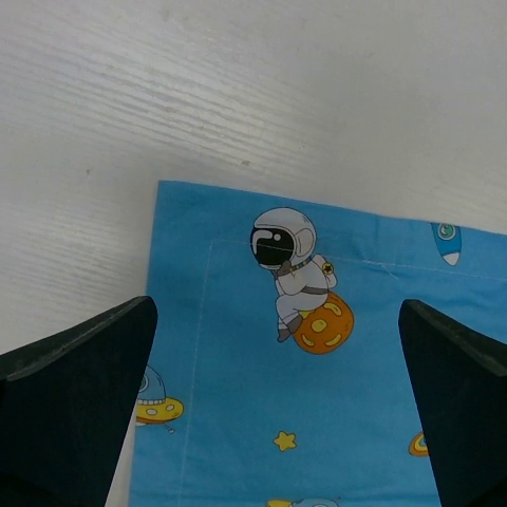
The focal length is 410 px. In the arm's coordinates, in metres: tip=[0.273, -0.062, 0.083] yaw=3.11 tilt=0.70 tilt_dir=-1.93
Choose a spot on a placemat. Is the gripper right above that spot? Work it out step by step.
Placemat: at (381, 359)
Where the gripper would land: (247, 264)
Offset right in the picture ≈ 0.081 m
Offset up in the picture ≈ -0.064 m
Picture right, in the arm's axes = (cos(yaw), sin(yaw)) = (cos(3.11), sin(3.11)) = (-1.000, 0.032)
Picture up, in the arm's axes = (-sin(yaw), cos(yaw)) = (-0.032, -1.000)
Move = offset right × picture right + offset up × picture up = 0.081 × (-1.000, 0.032) + (-0.064) × (-0.032, -1.000) = (-0.079, 0.067) m
Target = tip + move = (0.273, -0.062) + (-0.079, 0.067) = (0.194, 0.005) m
Length of the move = √((-0.079)² + 0.067²) = 0.104 m
Lined up (within 0.02 m)? 0.104 ≥ 0.02, so no
